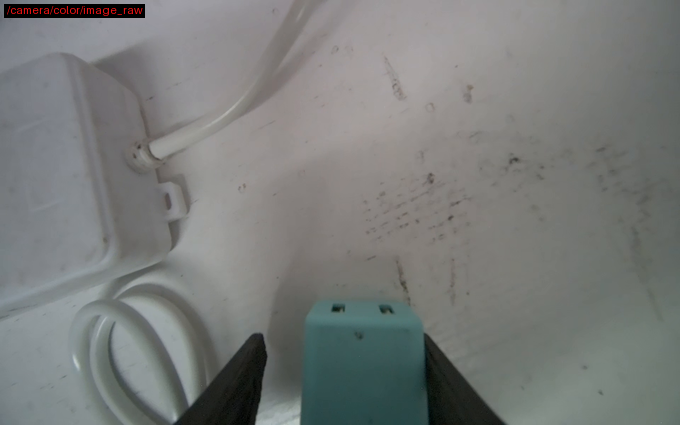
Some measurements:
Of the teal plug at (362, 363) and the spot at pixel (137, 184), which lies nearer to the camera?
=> the teal plug at (362, 363)
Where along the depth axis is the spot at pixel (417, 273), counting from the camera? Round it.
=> 10 centimeters
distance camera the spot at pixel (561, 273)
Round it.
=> 10 centimeters
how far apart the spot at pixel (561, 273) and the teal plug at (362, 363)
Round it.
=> 9 centimeters
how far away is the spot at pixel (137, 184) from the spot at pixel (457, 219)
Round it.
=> 13 centimeters
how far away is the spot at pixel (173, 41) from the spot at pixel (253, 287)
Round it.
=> 12 centimeters
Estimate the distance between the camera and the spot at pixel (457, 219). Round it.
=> 10 centimeters
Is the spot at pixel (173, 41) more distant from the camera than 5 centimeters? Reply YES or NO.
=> YES
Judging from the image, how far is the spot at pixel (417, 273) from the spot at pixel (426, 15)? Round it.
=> 11 centimeters
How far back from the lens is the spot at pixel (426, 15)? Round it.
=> 11 centimeters
